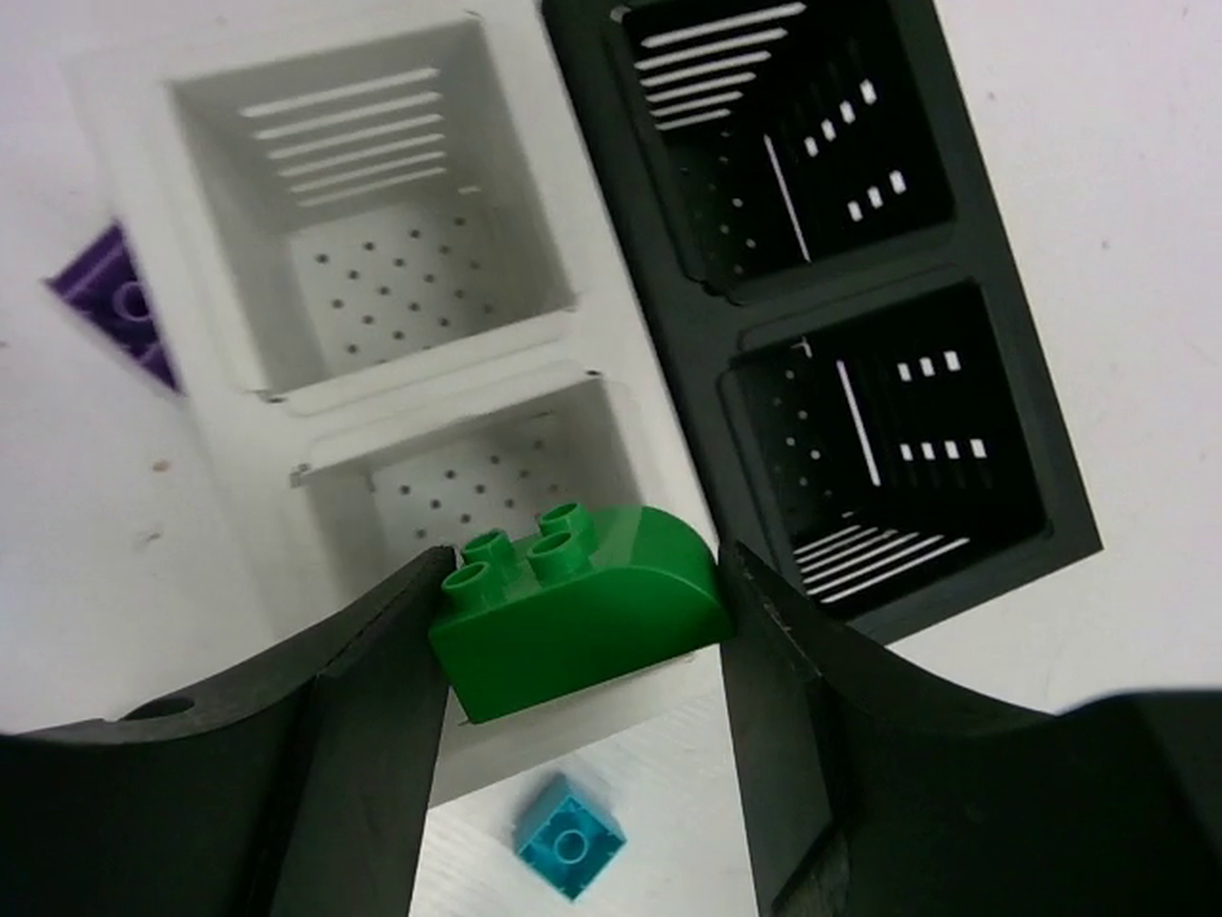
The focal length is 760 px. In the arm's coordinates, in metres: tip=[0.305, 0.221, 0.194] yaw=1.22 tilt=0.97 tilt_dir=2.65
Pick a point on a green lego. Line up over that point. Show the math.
Green lego: at (592, 621)
Where the gripper would land: (588, 561)
Gap right in the image ≈ -0.005 m
Gap up in the image ≈ -0.008 m
Image right, in the arm's axes = (cos(yaw), sin(yaw)) = (cos(1.22), sin(1.22)) = (0.344, 0.939)
Image up, in the arm's axes = (-sin(yaw), cos(yaw)) = (-0.939, 0.344)
Move = gap right × image right + gap up × image up = -0.005 × (0.344, 0.939) + (-0.008) × (-0.939, 0.344) = (0.006, -0.007) m
New position = tip + move = (0.305, 0.221) + (0.006, -0.007) = (0.311, 0.214) m
Distance to move = √(0.006² + (-0.007)²) = 0.009 m
Lined up to begin with (within 0.02 m)? 0.009 < 0.02, so yes
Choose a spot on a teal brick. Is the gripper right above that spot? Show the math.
Teal brick: at (564, 841)
Where the gripper would land: (588, 561)
Gap right in the image ≈ 0.016 m, after correcting for the viewing angle (in raw pixels, the point is left of the landing spot)
Gap up in the image ≈ -0.116 m
Image right, in the arm's axes = (cos(yaw), sin(yaw)) = (cos(1.22), sin(1.22)) = (0.344, 0.939)
Image up, in the arm's axes = (-sin(yaw), cos(yaw)) = (-0.939, 0.344)
Move = gap right × image right + gap up × image up = 0.016 × (0.344, 0.939) + (-0.116) × (-0.939, 0.344) = (0.114, -0.025) m
New position = tip + move = (0.305, 0.221) + (0.114, -0.025) = (0.419, 0.196) m
Distance to move = √(0.114² + (-0.025)²) = 0.117 m
Lined up (within 0.02 m)? 0.117 ≥ 0.02, so no
